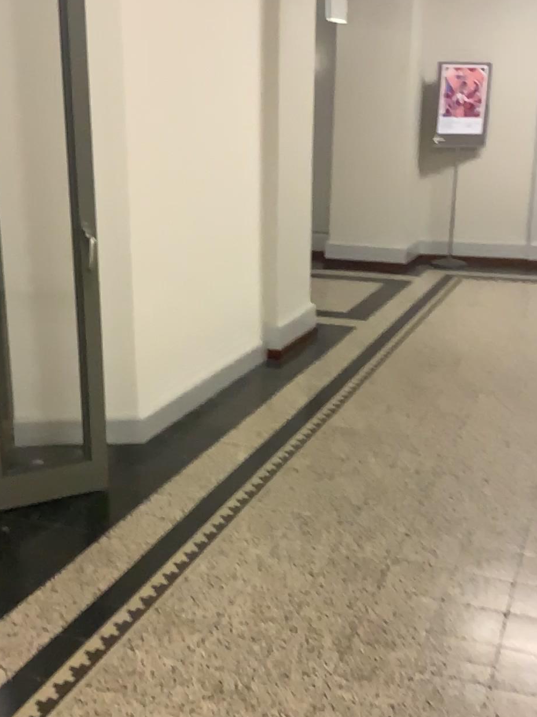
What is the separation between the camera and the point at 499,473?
3.86 metres

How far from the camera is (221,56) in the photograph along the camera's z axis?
4.70 m

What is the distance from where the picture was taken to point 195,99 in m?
4.48

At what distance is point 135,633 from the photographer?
8.83 feet

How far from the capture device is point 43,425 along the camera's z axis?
4085 millimetres

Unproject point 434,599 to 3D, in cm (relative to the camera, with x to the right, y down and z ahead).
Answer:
(51, 75, 290)

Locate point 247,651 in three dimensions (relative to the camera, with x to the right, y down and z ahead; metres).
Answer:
(-0.06, 0.82, 2.62)

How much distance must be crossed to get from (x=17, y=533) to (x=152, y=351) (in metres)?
1.27

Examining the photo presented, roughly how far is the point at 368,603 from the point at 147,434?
67.8 inches

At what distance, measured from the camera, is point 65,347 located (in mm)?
4049

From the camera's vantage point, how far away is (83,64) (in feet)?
10.6

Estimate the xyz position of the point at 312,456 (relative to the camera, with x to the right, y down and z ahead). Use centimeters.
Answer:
(19, 42, 403)

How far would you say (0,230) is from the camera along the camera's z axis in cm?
390

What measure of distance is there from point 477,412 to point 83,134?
7.81ft

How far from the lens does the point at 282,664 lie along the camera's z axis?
2.56m
